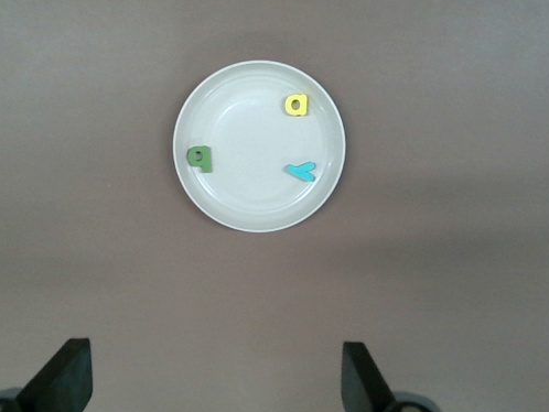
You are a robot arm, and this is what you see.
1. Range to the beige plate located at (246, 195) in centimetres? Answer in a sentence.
It's 52.1 cm away.
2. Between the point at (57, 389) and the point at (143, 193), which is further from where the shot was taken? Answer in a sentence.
The point at (143, 193) is the farther one.
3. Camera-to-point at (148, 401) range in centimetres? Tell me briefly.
Around 60.0 cm.
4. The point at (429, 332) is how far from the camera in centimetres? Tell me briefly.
58.5 cm or so.
